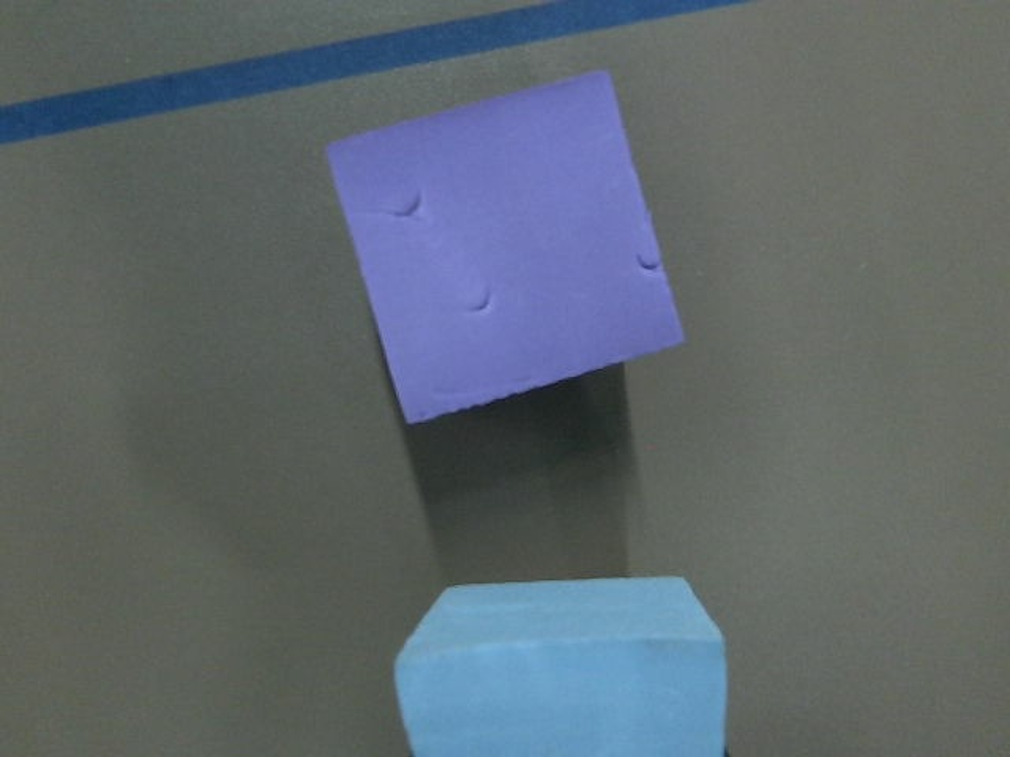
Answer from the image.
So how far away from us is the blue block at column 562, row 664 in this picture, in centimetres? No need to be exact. about 12 cm
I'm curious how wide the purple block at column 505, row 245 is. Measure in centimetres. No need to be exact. about 6 cm
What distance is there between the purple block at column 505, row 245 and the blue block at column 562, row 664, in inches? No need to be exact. about 3 in
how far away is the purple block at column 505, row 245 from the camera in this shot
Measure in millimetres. about 148 mm
